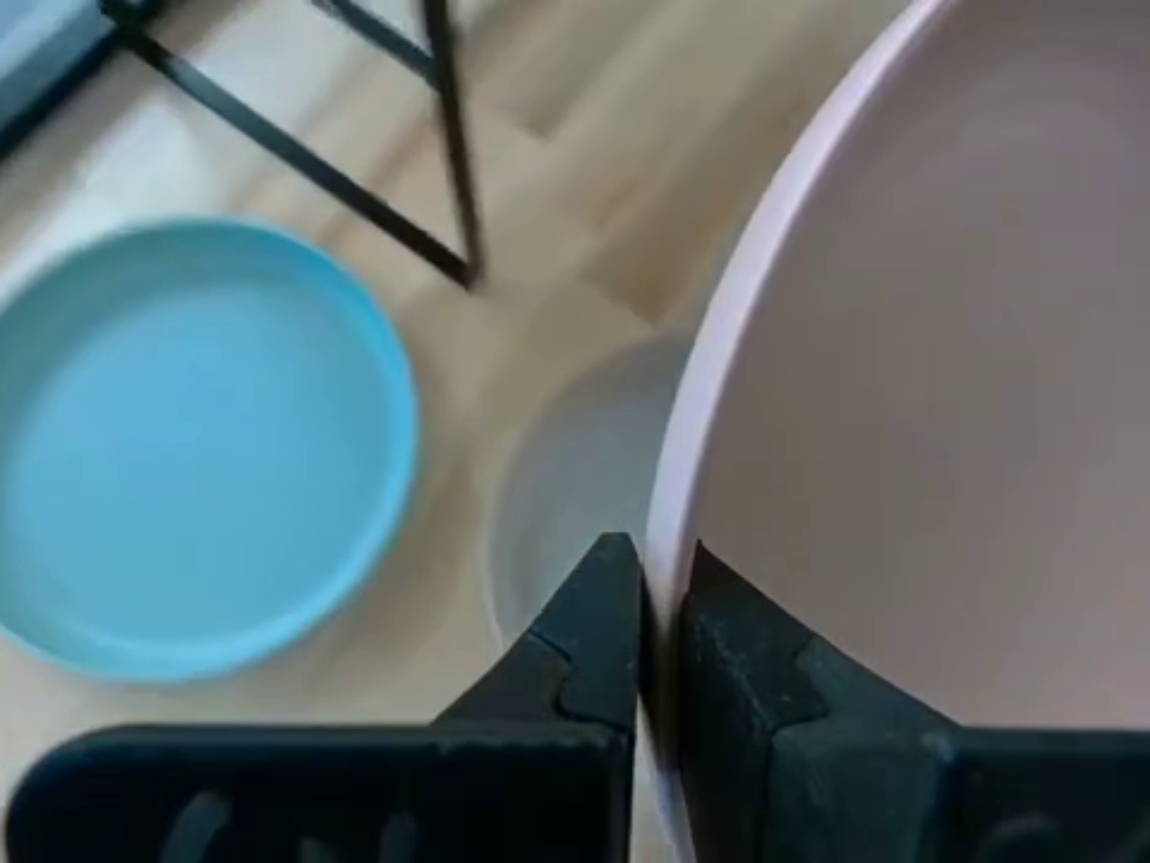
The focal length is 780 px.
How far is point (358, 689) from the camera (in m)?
0.304
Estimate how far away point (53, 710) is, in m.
0.295
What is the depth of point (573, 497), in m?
0.327
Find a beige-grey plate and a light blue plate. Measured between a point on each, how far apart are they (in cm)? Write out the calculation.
Beige-grey plate: at (569, 509), depth ≈ 32.6 cm
Light blue plate: at (173, 444), depth ≈ 32.0 cm
Difference in the image plane ≈ 16.6 cm
Depth difference = 32.6 - 32.0 = 0.6 cm
Straight-line distance = √(difference in the image plane² + depth difference²) = √(16.6² + 0.6²) = 16.6 cm
